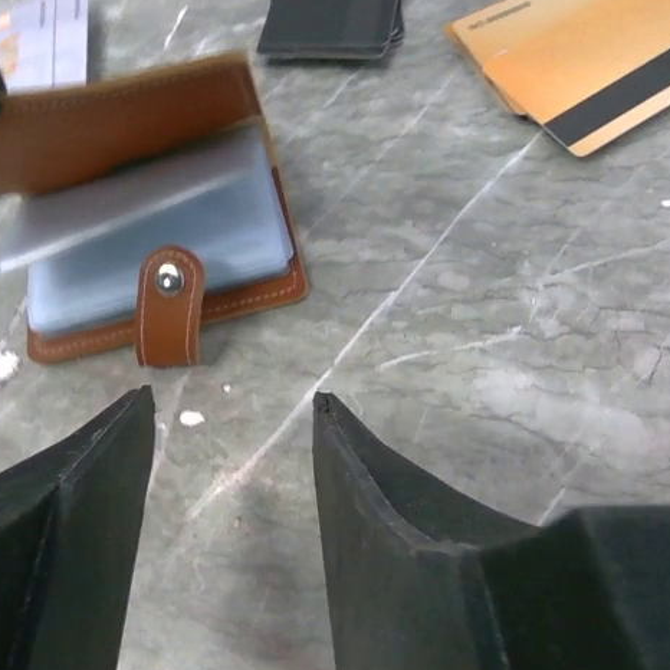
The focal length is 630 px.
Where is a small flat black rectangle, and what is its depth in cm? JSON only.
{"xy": [332, 16], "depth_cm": 26.0}
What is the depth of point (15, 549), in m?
0.066
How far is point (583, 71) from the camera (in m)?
0.223
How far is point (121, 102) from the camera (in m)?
0.180
